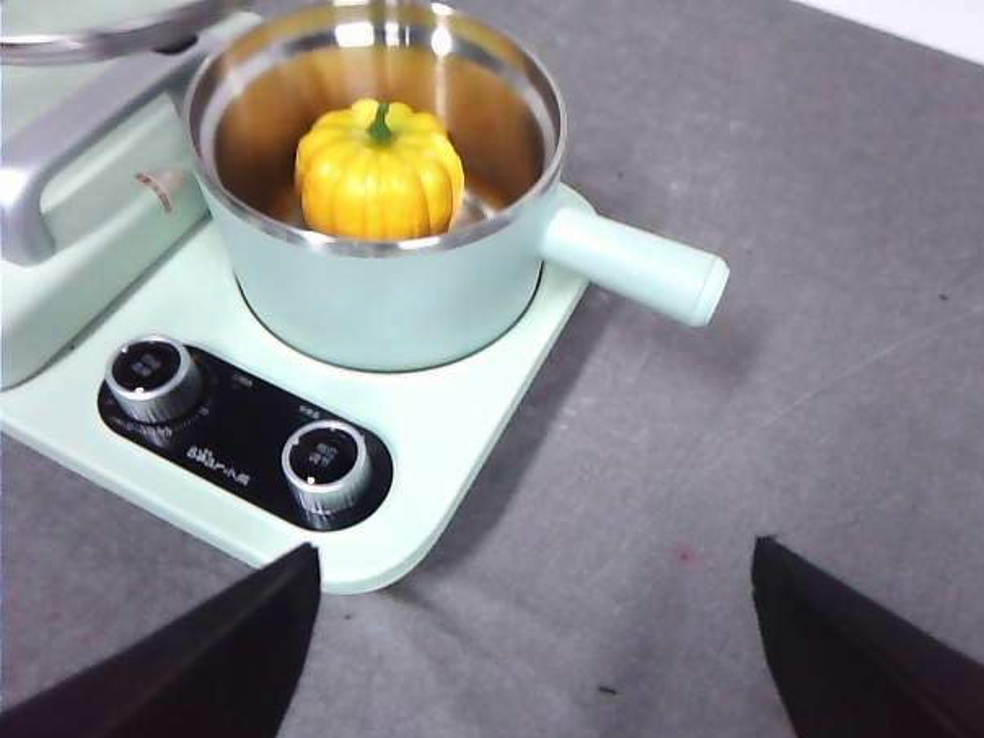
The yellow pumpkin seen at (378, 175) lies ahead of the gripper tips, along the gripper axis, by 25 centimeters.
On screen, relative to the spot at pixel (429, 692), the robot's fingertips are higher.
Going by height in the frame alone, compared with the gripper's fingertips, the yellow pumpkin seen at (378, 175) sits higher.
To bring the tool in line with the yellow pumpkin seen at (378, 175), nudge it left.
